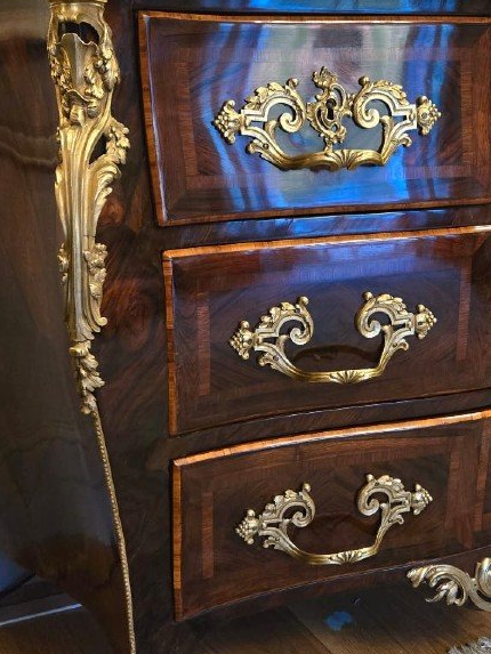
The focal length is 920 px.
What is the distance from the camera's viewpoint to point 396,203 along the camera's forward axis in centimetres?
100

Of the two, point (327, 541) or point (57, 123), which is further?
point (327, 541)

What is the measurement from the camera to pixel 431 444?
43.2 inches

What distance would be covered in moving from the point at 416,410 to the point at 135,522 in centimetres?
35

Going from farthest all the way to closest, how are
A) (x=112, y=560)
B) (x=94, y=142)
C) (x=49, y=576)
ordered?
(x=49, y=576) → (x=112, y=560) → (x=94, y=142)

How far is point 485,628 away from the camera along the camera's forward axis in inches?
54.1

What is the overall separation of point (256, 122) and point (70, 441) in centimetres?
40

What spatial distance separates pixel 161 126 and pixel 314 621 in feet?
2.82

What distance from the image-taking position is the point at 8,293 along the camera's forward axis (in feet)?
3.56

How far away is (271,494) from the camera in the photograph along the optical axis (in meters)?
1.04

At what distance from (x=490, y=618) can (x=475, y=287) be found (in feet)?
2.04

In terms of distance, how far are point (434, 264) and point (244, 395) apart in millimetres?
261

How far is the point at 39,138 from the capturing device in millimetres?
924

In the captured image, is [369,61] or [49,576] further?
[49,576]

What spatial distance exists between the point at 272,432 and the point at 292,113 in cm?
35

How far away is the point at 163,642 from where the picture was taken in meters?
1.05

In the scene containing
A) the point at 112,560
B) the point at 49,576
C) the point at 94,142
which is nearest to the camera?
the point at 94,142

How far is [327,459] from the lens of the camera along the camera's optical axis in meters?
1.06

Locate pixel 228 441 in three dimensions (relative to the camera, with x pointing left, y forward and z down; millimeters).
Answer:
(17, 1014, 125)

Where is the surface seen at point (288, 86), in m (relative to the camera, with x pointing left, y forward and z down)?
(-0.04, 0.93, -0.24)

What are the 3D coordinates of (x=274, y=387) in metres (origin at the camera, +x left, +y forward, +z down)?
(-0.03, 1.01, 0.07)

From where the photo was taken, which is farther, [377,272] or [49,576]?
[49,576]

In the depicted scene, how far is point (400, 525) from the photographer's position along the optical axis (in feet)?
3.67
